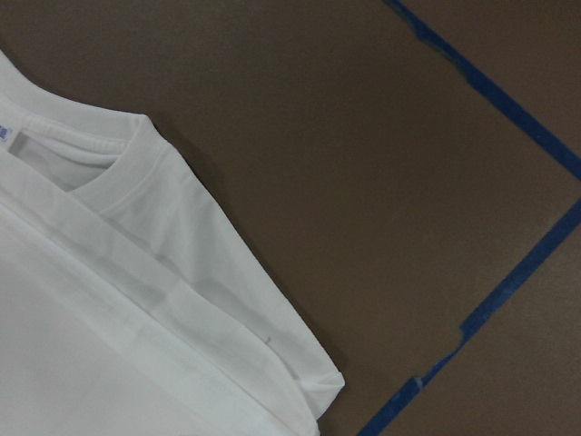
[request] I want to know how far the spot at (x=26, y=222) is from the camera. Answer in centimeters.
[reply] Roughly 27.0 cm from the viewpoint.
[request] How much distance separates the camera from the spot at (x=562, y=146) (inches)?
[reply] Roughly 9.8 in from the viewpoint.
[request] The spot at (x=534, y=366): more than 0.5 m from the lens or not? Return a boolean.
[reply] false
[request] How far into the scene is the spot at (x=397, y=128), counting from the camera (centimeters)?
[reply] The camera is 25.5 cm from the spot at (x=397, y=128).
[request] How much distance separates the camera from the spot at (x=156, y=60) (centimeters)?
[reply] The camera is 26.3 cm from the spot at (x=156, y=60).
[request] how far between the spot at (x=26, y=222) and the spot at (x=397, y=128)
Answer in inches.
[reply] It's about 9.5 in.
